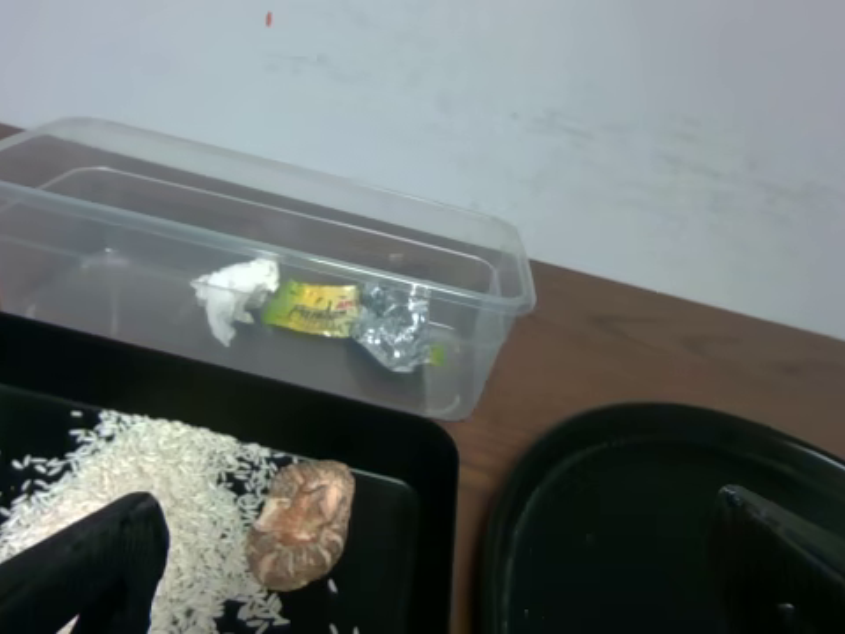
Work out where to send the fingers, relative to themselves, to reach the pebbled round black tray at 595,566. -> right by 8.4cm, down by 17.6cm, forward by 14.0cm
